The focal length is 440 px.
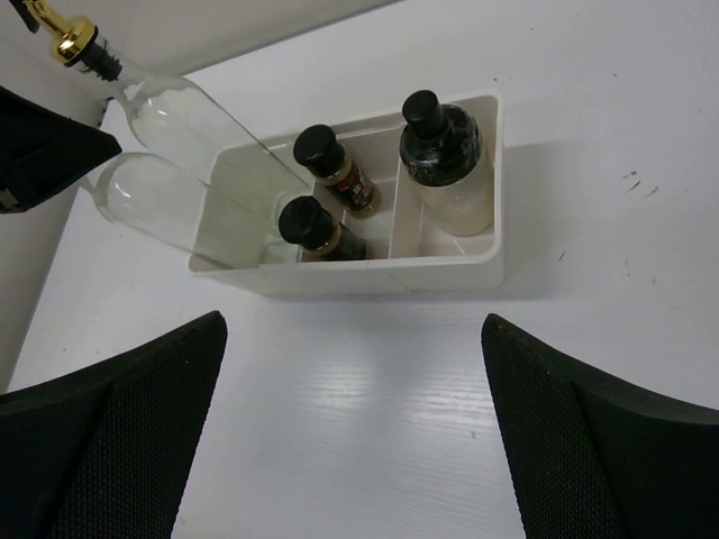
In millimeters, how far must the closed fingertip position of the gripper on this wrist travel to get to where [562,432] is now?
78

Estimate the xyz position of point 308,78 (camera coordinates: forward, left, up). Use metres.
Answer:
(0.580, 0.081, 0.249)

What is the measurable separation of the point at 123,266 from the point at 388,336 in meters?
0.43

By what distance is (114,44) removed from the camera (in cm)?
69.5

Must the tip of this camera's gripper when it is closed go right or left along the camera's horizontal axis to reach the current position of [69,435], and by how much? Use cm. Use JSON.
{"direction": "left", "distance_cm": 4.4}

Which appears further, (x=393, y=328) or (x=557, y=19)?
(x=557, y=19)

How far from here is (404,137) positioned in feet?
1.06

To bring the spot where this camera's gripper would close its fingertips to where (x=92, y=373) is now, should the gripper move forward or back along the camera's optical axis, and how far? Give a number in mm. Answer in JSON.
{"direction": "back", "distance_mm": 58}

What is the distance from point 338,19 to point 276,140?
0.926ft

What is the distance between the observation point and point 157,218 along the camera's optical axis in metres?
0.36

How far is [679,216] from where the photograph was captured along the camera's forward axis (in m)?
0.33

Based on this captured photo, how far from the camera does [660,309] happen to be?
31.9 cm

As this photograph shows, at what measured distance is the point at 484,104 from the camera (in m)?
0.34

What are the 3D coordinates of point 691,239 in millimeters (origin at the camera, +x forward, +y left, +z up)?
(325, -240, 20)

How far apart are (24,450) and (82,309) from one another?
2.195ft

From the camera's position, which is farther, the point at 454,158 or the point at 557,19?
the point at 557,19

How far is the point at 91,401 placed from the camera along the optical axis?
0.08m

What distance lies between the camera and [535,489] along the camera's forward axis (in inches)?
3.96

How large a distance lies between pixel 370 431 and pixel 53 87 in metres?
0.84

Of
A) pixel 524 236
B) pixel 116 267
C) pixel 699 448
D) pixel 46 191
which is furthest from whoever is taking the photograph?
pixel 116 267

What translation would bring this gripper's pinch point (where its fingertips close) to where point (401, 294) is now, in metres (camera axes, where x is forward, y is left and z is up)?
(0.264, -0.036, -0.007)

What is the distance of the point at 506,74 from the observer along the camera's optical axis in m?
0.45

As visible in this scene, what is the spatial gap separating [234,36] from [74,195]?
1.379 feet

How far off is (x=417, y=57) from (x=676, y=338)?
0.39 meters

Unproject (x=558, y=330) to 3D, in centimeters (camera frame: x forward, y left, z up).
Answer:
(34.4, -14.8, -5.0)

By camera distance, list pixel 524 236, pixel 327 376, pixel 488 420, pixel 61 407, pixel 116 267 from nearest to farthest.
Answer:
pixel 61 407
pixel 488 420
pixel 524 236
pixel 327 376
pixel 116 267

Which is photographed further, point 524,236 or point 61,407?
point 524,236
